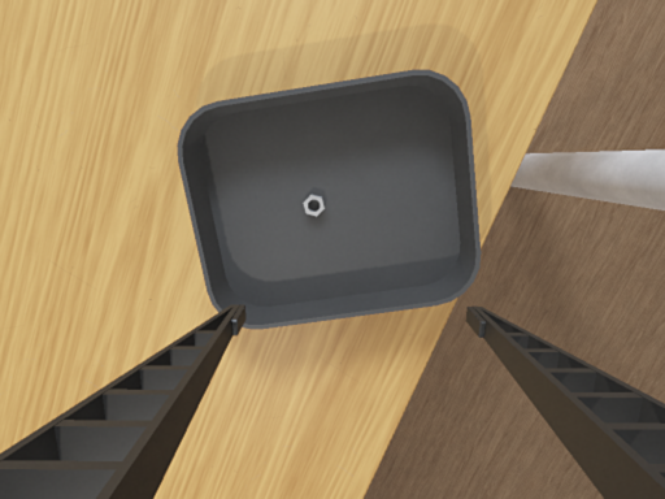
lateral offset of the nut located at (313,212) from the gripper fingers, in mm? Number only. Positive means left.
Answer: 27
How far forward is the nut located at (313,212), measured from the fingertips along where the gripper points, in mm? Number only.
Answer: 272
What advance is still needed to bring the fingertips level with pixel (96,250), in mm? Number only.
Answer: 289
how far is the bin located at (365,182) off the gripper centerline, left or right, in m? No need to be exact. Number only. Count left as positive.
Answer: -0.03
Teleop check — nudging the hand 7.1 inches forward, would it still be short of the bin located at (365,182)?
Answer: yep
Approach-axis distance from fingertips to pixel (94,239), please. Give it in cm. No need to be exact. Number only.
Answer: 29
